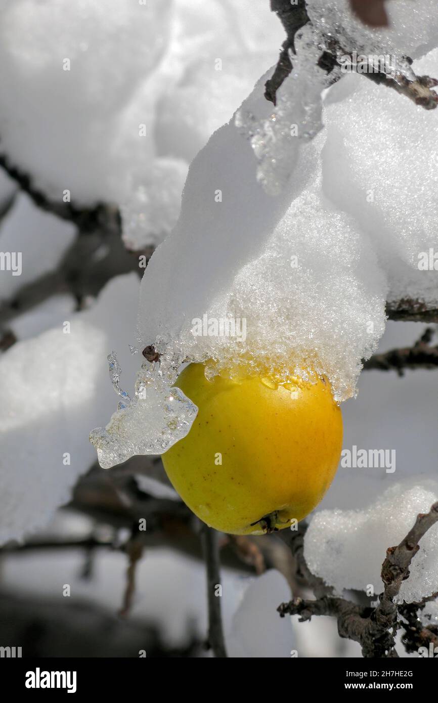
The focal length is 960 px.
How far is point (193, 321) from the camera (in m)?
0.36
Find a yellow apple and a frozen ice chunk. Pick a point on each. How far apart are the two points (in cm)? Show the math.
Yellow apple: pixel (255, 450), depth ≈ 34.4 cm
Frozen ice chunk: pixel (143, 418), depth ≈ 35.5 cm
Offset in the image plane ≈ 4.2 cm
Depth offset = 35.5 − 34.4 = 1.1 cm
Straight-line distance = √(offset in the image plane² + depth offset²) = √(4.2² + 1.1²) = 4.3 cm
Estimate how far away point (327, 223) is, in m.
0.38
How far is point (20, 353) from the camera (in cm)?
51.0
